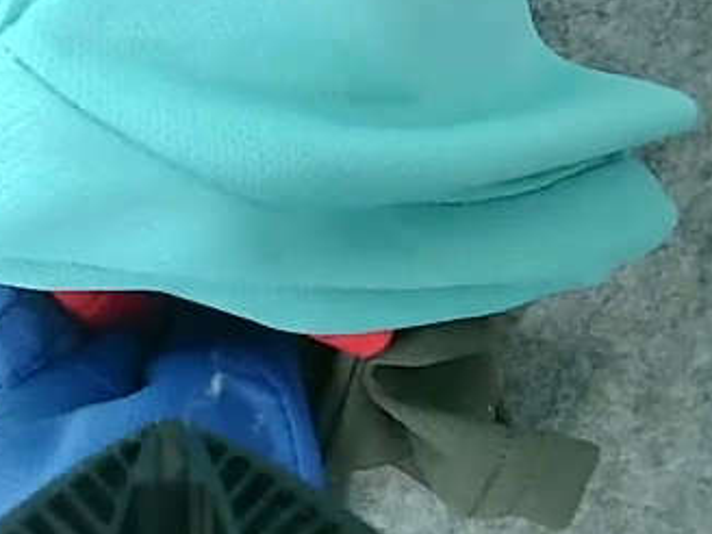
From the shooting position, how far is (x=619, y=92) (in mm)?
196

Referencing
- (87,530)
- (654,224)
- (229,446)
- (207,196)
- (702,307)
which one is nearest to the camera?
(87,530)

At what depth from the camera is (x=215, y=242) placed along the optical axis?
0.153 meters

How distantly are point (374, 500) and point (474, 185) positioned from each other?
108mm

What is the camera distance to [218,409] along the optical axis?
0.178 metres

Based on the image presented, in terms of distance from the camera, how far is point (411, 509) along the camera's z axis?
9.97 inches

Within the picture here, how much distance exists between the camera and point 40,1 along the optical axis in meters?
0.126

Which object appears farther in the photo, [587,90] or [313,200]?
[587,90]

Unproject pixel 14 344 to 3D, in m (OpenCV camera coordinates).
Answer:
(-0.067, 0.015, 0.186)

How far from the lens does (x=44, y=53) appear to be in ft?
0.417

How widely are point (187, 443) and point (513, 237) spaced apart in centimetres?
8.6

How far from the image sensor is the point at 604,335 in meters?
0.250

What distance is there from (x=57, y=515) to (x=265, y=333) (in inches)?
3.86

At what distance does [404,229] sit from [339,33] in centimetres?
4.0

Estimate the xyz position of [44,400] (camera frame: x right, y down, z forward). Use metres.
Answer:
(-0.059, 0.025, 0.179)

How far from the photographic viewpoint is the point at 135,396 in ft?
0.550

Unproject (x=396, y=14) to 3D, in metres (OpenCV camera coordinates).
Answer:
(0.006, -0.039, 0.156)

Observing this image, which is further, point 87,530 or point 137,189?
point 137,189

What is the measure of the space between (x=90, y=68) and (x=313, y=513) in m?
0.066

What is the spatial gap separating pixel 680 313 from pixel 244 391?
0.395 feet

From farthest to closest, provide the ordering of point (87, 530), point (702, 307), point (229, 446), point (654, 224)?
1. point (702, 307)
2. point (654, 224)
3. point (229, 446)
4. point (87, 530)

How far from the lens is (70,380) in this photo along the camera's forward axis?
0.183 meters

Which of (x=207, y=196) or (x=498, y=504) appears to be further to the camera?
(x=498, y=504)
